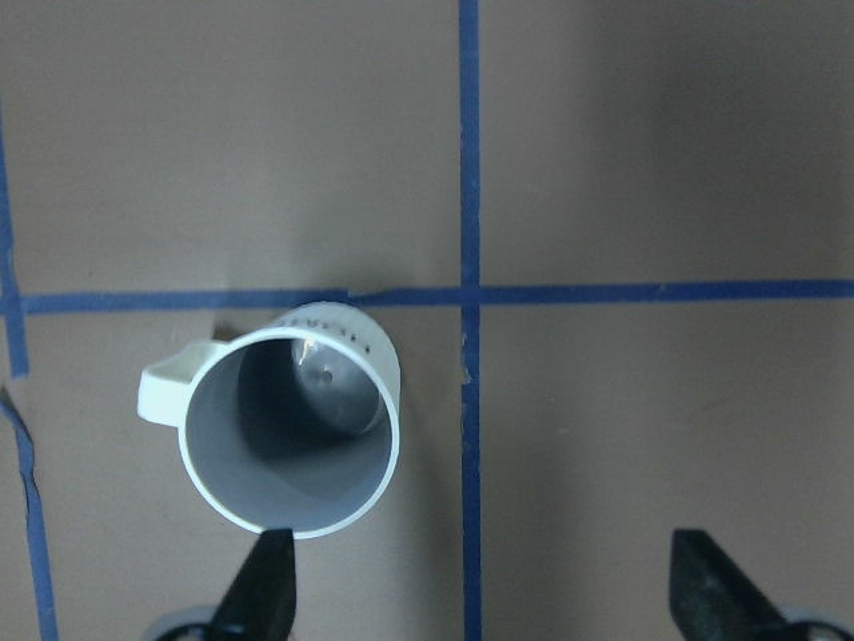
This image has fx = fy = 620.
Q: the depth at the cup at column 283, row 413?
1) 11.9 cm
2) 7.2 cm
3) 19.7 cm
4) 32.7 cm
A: 4)
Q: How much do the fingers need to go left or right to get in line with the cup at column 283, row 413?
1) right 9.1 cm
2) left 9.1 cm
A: 2)
